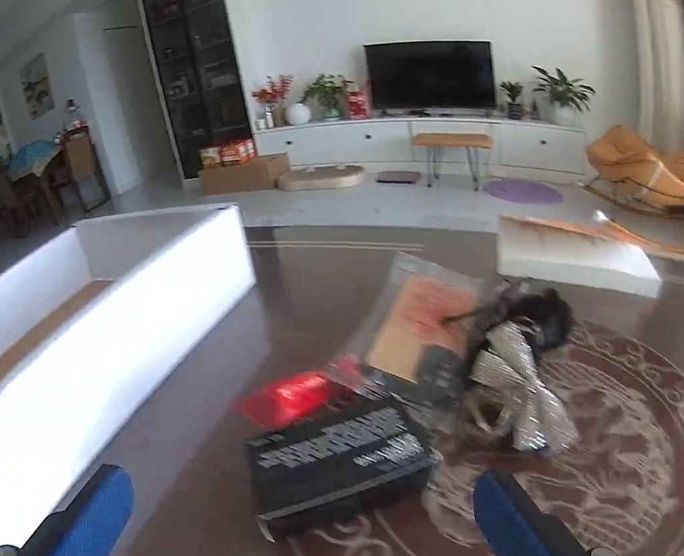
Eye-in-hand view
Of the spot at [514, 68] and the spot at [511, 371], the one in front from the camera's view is the spot at [511, 371].
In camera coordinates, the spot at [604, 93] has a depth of 2.14 metres.
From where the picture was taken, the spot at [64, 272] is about 0.50 metres away.
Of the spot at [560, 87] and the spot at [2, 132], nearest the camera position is the spot at [560, 87].
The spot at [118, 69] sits 3.50 metres from the camera.
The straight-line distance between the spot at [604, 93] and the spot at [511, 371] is 2.89 metres.
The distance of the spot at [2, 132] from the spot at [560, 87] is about 5.75 metres.
